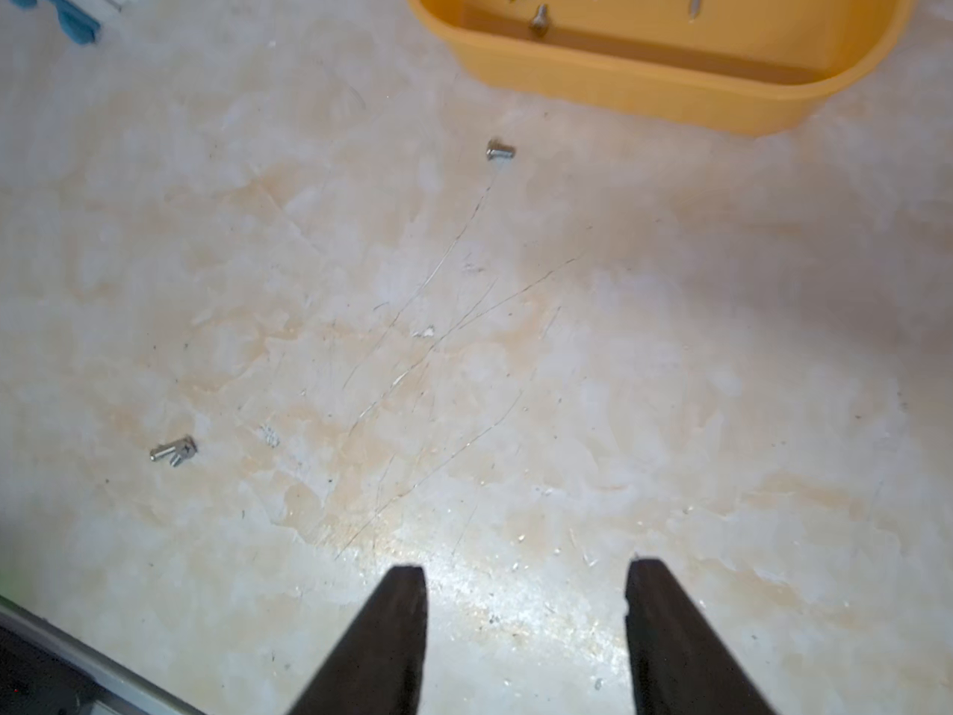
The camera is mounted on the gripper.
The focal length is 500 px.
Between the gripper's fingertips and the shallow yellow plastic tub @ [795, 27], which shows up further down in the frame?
The gripper's fingertips.
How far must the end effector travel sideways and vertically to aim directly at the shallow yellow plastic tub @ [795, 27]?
Right by 15.6 centimeters / up by 9.8 centimeters.
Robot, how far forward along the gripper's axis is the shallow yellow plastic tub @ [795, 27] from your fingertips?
Around 26.4 centimeters.
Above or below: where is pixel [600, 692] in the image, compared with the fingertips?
Below.
